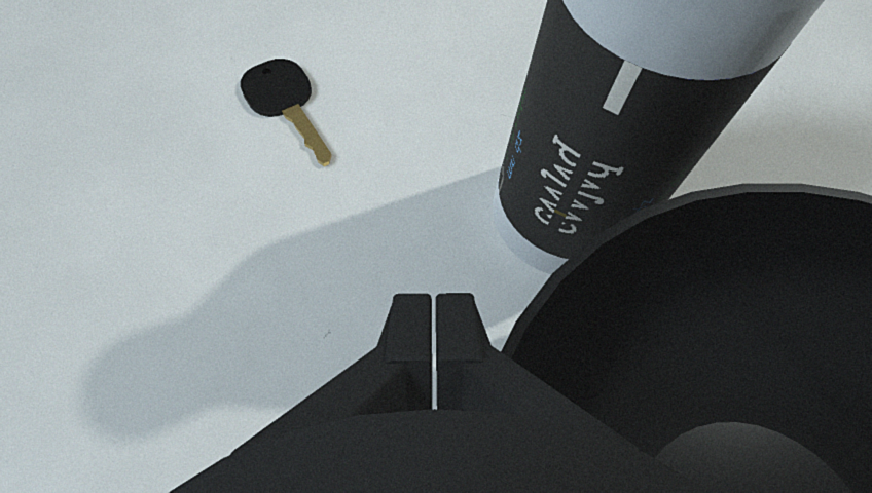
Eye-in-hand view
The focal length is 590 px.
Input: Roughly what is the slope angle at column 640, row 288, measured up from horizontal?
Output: 54 deg
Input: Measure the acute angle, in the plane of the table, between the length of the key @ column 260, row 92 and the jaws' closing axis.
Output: 58 deg
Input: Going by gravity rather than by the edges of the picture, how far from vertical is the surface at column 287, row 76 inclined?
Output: 90 deg
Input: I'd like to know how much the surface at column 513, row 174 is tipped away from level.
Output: 90 deg
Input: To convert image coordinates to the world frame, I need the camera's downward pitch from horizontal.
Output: 63 deg
